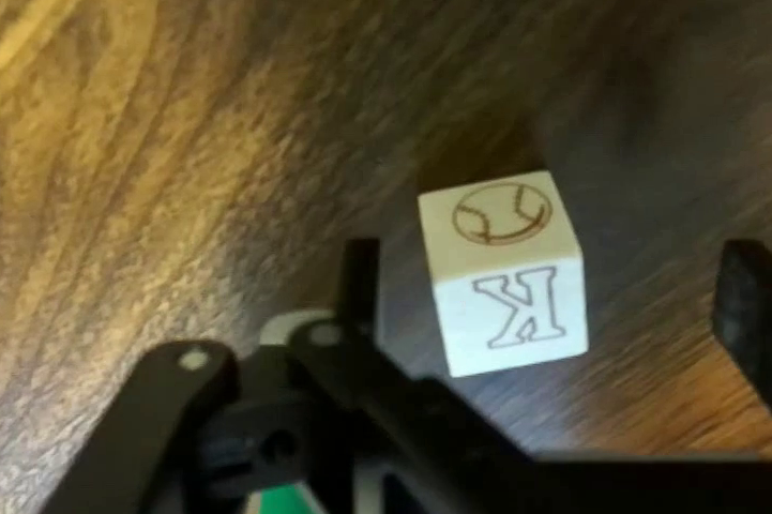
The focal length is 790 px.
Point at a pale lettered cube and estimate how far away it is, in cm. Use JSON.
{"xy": [504, 255], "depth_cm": 15.6}
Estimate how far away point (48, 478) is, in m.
0.226
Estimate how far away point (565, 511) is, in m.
0.076
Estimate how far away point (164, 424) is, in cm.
9.7
